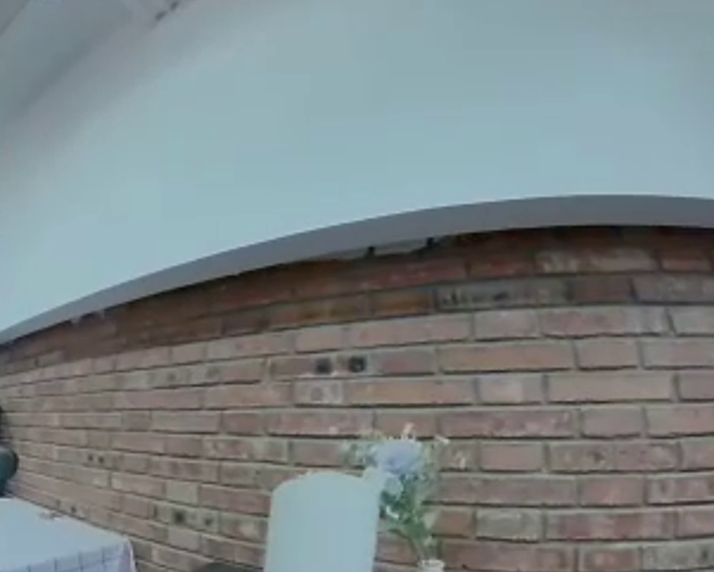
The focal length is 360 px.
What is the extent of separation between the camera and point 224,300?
0.835 m

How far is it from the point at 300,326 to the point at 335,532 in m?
0.668

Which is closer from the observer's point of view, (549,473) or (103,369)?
(549,473)

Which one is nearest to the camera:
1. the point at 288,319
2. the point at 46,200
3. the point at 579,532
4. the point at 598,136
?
the point at 579,532

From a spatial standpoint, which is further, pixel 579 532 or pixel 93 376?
pixel 93 376

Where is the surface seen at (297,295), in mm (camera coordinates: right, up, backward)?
(-126, -18, -775)

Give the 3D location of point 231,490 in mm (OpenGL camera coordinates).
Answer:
(-272, -428, -650)

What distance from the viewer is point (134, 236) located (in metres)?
0.835

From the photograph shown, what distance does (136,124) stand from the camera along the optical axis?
1.031 m

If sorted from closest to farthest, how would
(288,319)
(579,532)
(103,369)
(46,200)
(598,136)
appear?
1. (579,532)
2. (598,136)
3. (288,319)
4. (103,369)
5. (46,200)

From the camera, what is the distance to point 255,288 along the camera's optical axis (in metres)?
0.818

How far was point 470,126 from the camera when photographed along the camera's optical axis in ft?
2.082

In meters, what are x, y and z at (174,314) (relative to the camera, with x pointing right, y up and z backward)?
(-0.475, -0.054, -0.876)

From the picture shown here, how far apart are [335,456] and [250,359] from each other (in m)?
0.291

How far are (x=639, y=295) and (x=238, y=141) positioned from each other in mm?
857

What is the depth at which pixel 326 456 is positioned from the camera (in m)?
0.623

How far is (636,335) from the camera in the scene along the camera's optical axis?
0.554 m

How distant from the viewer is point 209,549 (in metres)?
0.607

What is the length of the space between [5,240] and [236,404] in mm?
1456

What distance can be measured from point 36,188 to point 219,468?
56.86 inches

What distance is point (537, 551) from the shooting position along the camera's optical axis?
457 mm

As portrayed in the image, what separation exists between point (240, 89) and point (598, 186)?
812mm
